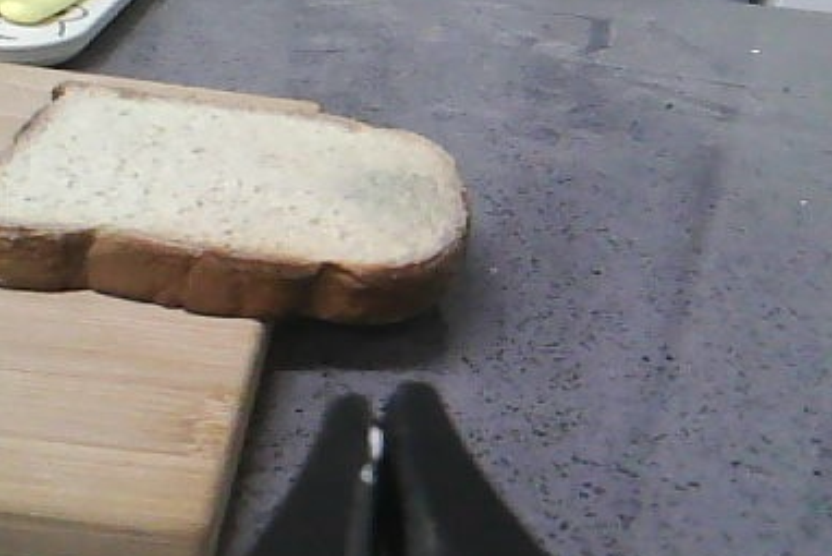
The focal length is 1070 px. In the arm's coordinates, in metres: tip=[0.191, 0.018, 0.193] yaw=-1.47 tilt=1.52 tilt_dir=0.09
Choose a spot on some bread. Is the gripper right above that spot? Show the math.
Bread: pixel (216, 206)
Where the gripper would land: below the picture
Offset right in the picture ≈ -0.043 m
Offset up in the picture ≈ 0.175 m
Picture right, in the arm's axes = (cos(yaw), sin(yaw)) = (cos(-1.47), sin(-1.47)) = (0.101, -0.995)
Picture up, in the arm's axes = (-sin(yaw), cos(yaw)) = (0.995, 0.101)
Move = offset right × picture right + offset up × picture up = -0.043 × (0.101, -0.995) + 0.175 × (0.995, 0.101) = (0.170, 0.060) m
Target = tip + move = (0.191, 0.018) + (0.170, 0.060) = (0.361, 0.078) m
Distance to move = √(0.170² + 0.060²) = 0.180 m
Lined up (within 0.02 m)? 0.180 ≥ 0.02, so no
